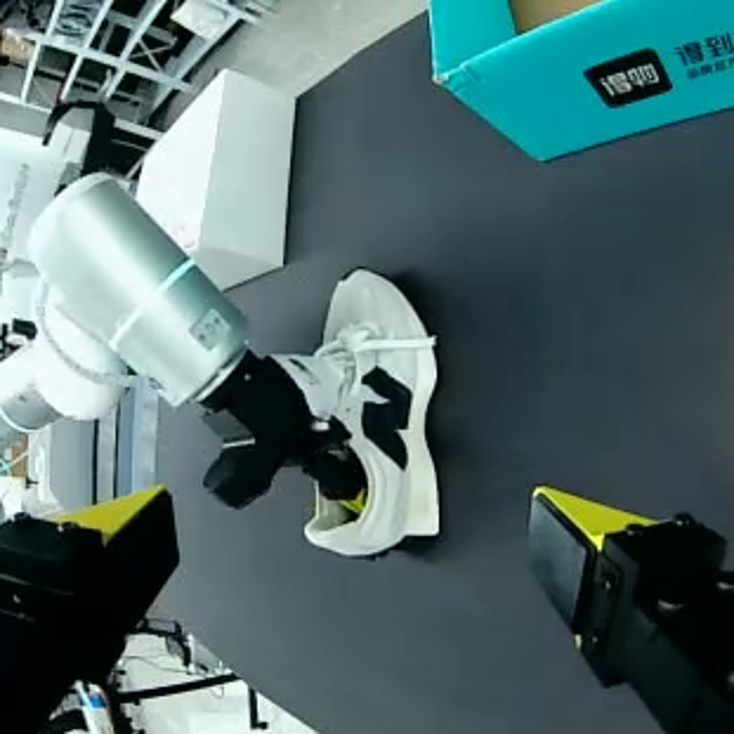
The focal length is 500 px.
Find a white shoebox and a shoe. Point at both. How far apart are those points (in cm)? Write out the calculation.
White shoebox: pixel (215, 173), depth: about 65.3 cm
Shoe: pixel (378, 348), depth: about 46.4 cm
Gap across the image: about 31.5 cm
Depth gap = 65.3 - 46.4 = 18.9 cm
Total distance = sqrt(gap across the image^2 + depth gap^2) = sqrt(31.5^2 + 18.9^2) = 36.7 cm
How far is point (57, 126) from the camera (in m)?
3.03
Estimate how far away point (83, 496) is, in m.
1.55
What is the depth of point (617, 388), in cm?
34.7
